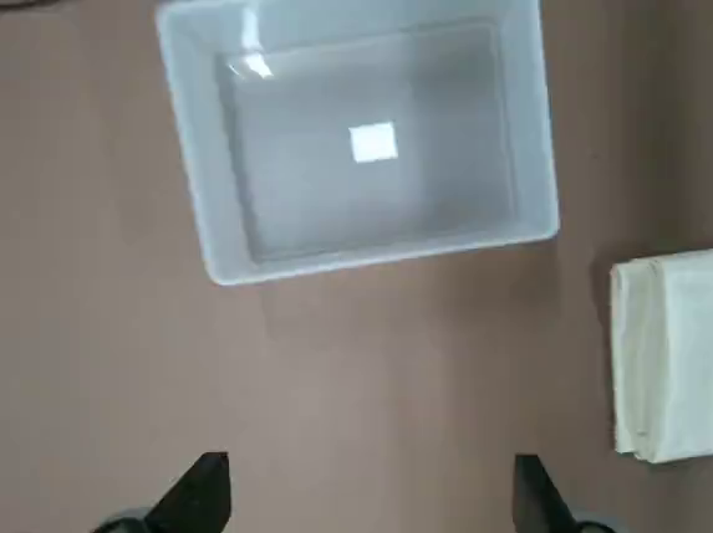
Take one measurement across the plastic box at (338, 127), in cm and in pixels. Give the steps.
True size ≈ 32.4 cm
Edges: (182, 145), (547, 104)
Size in the image = √((547 − 182)² + (145 − 104)²) = 367 px
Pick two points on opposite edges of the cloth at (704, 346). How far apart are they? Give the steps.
True size ≈ 23.7 cm
Edges: (703, 251), (707, 454)
Size in the image = √((707 − 703)² + (454 − 251)²) = 203 px
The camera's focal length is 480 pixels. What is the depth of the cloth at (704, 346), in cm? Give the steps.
Distance from the camera = focal length × true size ÷ size in the image = 480 × 23.7 ÷ 203 = 56.0 cm
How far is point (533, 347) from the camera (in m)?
0.556
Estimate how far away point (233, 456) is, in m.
0.570
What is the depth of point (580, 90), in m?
0.515
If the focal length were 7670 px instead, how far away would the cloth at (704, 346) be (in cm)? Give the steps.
Distance from the camera = focal length × true size ÷ size in the image = 7670 × 23.7 ÷ 203 = 895.5 cm
